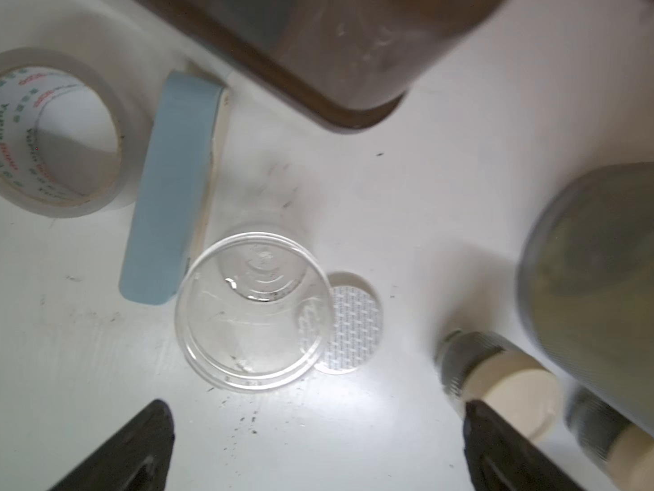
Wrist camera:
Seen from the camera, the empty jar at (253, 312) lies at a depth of 10.7 in.
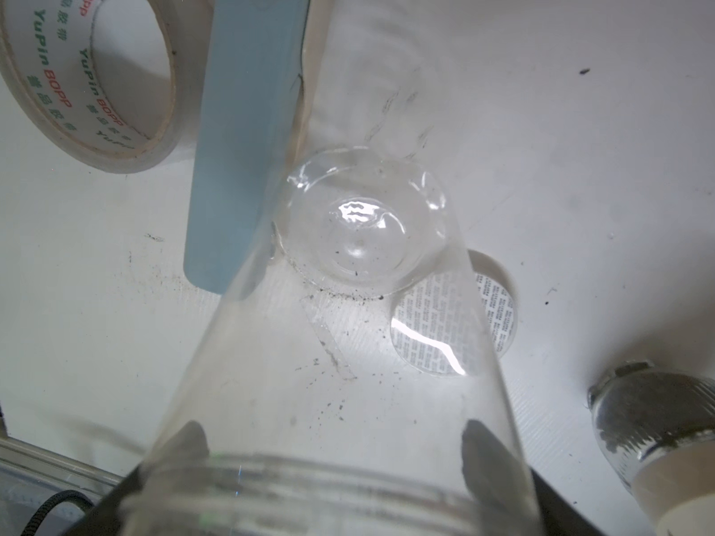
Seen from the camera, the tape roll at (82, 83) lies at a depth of 6.2 in.
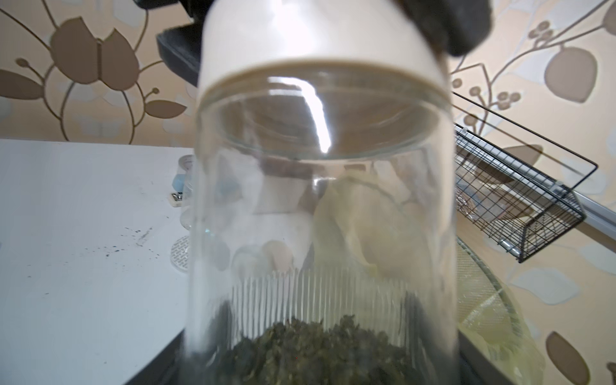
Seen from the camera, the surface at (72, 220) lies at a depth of 15.9 in.
